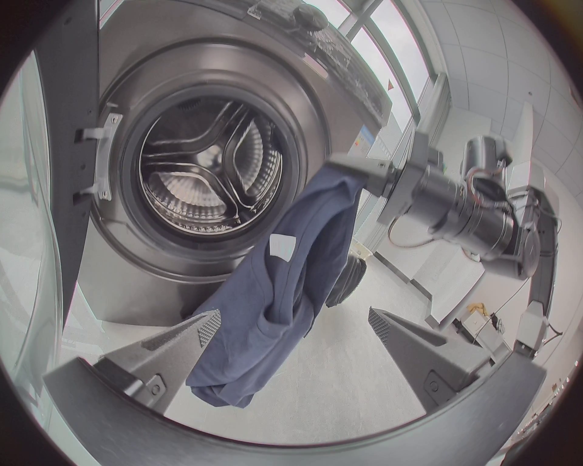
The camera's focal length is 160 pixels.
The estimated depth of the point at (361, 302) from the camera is 1.02 m.
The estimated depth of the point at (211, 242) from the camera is 0.33 m.
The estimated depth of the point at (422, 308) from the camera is 1.40 m.
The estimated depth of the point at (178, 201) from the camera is 0.44 m.
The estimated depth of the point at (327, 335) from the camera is 0.64 m.
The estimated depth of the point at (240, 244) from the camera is 0.34 m.
